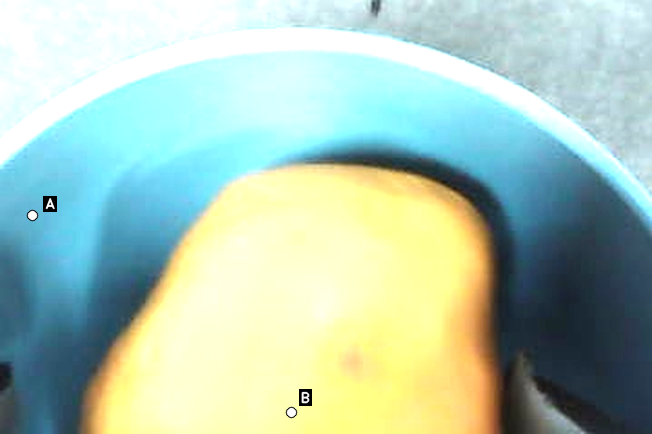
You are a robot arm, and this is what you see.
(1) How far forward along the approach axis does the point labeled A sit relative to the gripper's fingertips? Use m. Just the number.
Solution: 0.006
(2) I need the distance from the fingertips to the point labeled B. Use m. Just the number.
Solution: 0.026
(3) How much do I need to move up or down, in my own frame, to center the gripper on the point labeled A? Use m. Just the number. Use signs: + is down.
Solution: -0.028
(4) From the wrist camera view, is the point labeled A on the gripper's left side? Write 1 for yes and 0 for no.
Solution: 1
